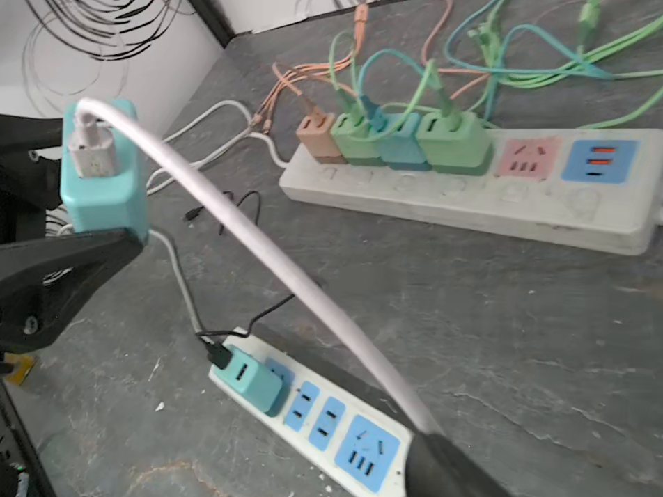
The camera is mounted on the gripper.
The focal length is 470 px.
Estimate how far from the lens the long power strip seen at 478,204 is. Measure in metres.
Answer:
~0.400 m
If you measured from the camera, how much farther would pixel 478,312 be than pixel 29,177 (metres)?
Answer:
~0.205 m
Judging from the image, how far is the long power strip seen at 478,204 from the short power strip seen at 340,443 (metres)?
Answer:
~0.194 m
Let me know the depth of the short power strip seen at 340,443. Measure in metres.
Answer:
~0.349 m
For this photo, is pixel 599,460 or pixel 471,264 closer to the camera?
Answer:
Pixel 599,460
